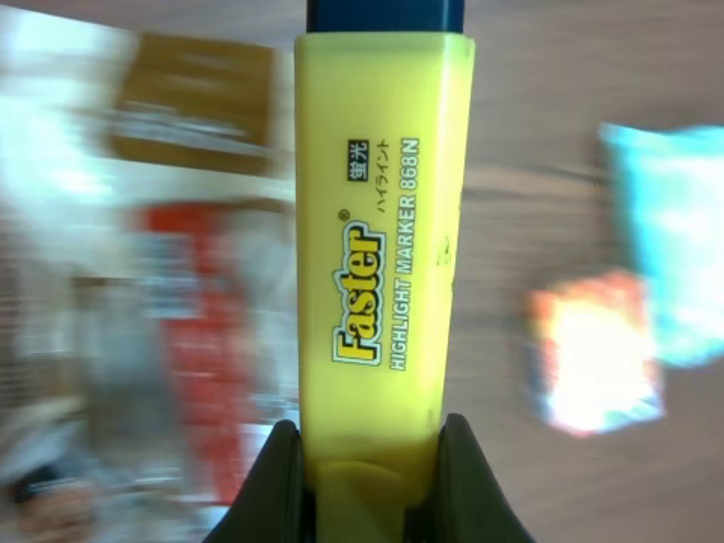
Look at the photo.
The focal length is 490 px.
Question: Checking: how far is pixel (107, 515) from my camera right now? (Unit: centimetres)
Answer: 19.7

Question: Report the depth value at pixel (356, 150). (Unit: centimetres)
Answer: 6.3

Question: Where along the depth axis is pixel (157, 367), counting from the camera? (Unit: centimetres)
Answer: 19.1

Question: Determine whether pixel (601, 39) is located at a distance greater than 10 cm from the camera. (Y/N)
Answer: Y

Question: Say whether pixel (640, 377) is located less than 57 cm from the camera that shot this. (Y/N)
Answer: Y

